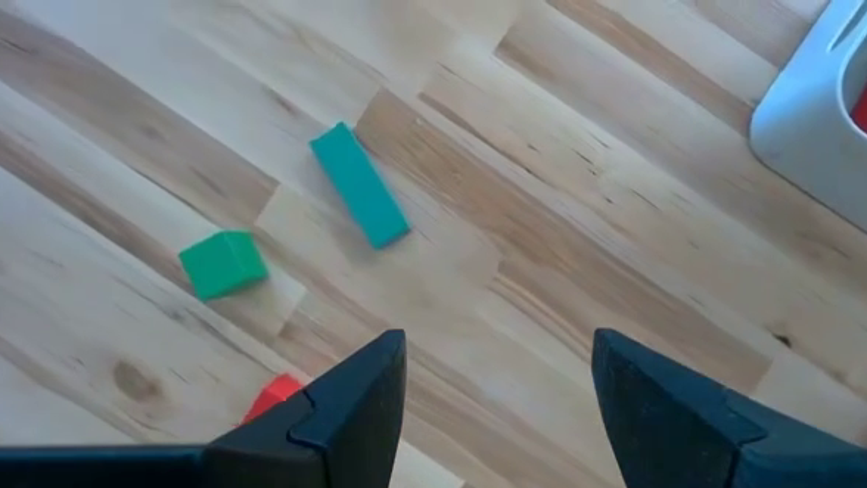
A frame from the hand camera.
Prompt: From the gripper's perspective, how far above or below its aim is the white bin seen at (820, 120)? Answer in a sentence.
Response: The up/down offset of the white bin seen at (820, 120) from the tool axis, in the end effector's frame, is 4.2 cm up.

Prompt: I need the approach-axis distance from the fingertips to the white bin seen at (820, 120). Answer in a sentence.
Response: The gripper's remaining advance to be level with the white bin seen at (820, 120) is 13.2 cm.

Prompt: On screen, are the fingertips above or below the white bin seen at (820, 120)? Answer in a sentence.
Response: In the shot, the fingertips are below the white bin seen at (820, 120).

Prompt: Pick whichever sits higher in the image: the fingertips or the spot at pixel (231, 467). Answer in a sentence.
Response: In the image, the fingertips appear higher than the spot at pixel (231, 467).

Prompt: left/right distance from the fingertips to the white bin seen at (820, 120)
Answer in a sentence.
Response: The left/right gap between the gripper fingers and the white bin seen at (820, 120) measures 15.5 cm right.

